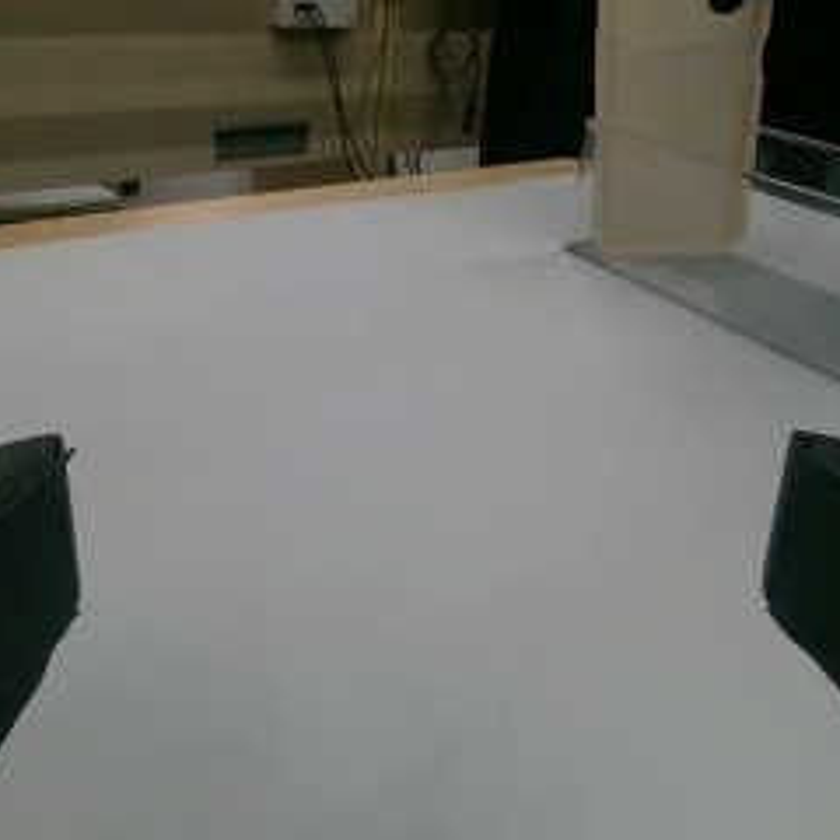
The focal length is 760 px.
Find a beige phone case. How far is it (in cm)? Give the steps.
Position in the image: (677, 180)
Endpoints: (597, 122), (754, 130)
Size in pixels = sqrt((754 - 597)^2 + (130 - 122)^2) = 157 px
Physical size: about 8.2 cm
Depth = focal length * physical size / size in pixels = 760 * 8.2 / 157 = 39.7 cm
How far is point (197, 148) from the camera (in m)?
1.50
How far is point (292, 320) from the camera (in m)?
0.35
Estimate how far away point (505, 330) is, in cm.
35.4
